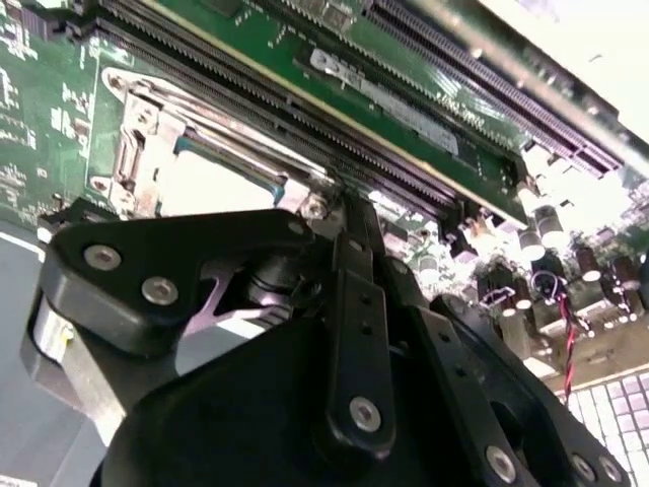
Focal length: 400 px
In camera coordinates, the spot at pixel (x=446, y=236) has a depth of 14.7 cm.
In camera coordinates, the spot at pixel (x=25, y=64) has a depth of 13.7 cm.
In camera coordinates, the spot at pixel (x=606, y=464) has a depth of 8.2 cm.
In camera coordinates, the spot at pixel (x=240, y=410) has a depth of 6.3 cm.
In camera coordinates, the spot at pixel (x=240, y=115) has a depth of 13.6 cm.
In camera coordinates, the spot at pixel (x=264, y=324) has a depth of 23.9 cm.
